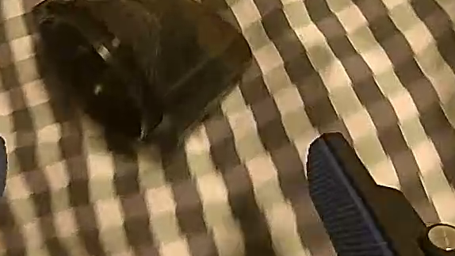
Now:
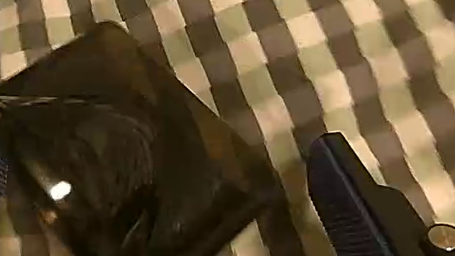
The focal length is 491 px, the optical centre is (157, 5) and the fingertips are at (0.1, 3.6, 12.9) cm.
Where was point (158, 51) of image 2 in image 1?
out of view
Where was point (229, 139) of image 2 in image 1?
[216, 22]
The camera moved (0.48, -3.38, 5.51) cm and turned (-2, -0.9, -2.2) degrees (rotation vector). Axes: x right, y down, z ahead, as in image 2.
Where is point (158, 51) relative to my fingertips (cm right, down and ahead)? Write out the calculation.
Match in image 1: out of view, so can't triangulate
Estimated depth ≈ 14.9 cm
Right of the camera = (x - centre x) * depth / focal length = (158 - 157) * 14.9 / 491 = 0.0 cm
Down from the camera = (y - centre y) * depth / focal length = (51 - 5) * 14.9 / 491 = 1.4 cm
Offset = (right, down, depth) - fingertips = (0.0, 1.4, 14.9) - (0.1, 3.6, 12.9) = (-0.1, -2.2, 2.0) cm
Is that point where the fingertips would close? no
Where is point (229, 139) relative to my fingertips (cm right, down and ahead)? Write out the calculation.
Match in image 1: (216, 22)
Lens distortion: small
Without the rotation = (216, 22) rotated by (2, 0.9, 2.2) degrees = (223, 7)
Shift in y = 7 - 139 = -132 px
Pixels from centre = 7 - 5 = 2 px
Depth = (focal length * move down - pixels from centre * move ahead) / shift = (491 * (-3.38) - 2 * 5.51) / (-132) = (-1659.58 - 11.02) / (-132) = -1670.6 / (-132) = 12.7 cm
Right of the camera = (x - centre x) * depth / focal length = (229 - 157) * 12.7 / 491 = 1.9 cm
Down from the camera = (y - centre y) * depth / focal length = (139 - 5) * 12.7 / 491 = 3.5 cm
Offset = (right, down, depth) - fingertips = (1.9, 3.5, 12.7) - (0.1, 3.6, 12.9) = (1.8, -0.1, -0.2) cm
Is that point where the fingertips would close? yes
